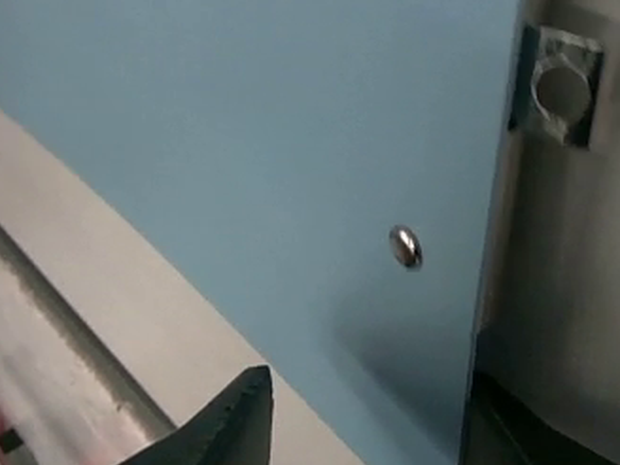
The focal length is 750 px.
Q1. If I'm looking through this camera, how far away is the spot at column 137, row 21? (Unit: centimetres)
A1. 18.1

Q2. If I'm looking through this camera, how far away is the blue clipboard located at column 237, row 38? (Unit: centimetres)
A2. 14.9

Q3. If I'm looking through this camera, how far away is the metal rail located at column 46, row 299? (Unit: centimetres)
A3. 43.9

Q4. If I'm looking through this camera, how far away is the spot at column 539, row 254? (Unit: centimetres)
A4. 11.2

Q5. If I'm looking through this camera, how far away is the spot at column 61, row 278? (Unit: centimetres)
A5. 38.7

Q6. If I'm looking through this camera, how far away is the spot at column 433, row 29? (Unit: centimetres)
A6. 10.6

